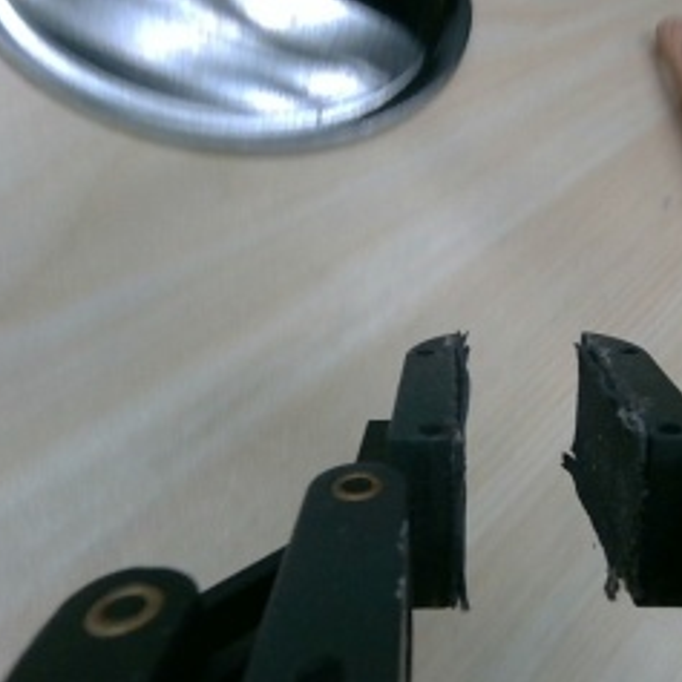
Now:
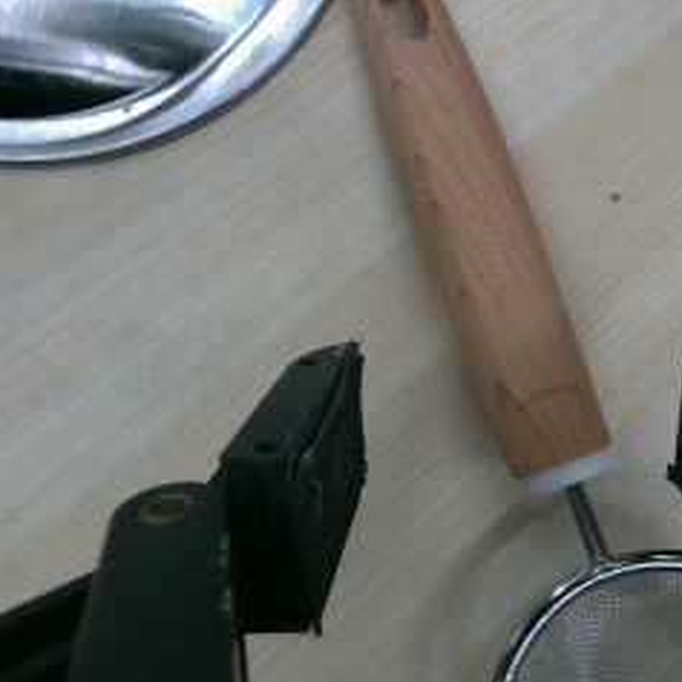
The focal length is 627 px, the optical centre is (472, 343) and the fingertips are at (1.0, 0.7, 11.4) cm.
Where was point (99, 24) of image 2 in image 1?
[317, 43]
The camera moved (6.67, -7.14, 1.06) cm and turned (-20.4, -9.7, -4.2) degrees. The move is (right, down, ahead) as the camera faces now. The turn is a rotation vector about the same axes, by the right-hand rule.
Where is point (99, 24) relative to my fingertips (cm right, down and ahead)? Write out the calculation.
Match in image 1: (317, 43)
Lens distortion: small
With the camera's turn undone = (317, 43) rotated by (20.4, 9.7, 4.2) degrees = (436, -300)
Disparity in x = 436 - 99 = 337 px
Pixels from centre = 436 - 472 = -36 px
Depth = (focal length * move right - pixels from centre * move ahead) / disparity = (627 * 6.67 - (-36) * 1.06) / 337 = (4182.09 - (-38.16)) / 337 = 4220.25 / 337 = 12.5 cm
Right of the camera = (x - centre x) * depth / focal length = (99 - 472) * 12.5 / 627 = -7.4 cm
Down from the camera = (y - centre y) * depth / focal length = (24 - 343) * 12.5 / 627 = -6.4 cm
Offset = (right, down, depth) - fingertips = (-7.4, -6.4, 12.5) - (1.0, 0.7, 11.4) = (-8.4, -7.1, 1.1) cm
Between the fingers? no
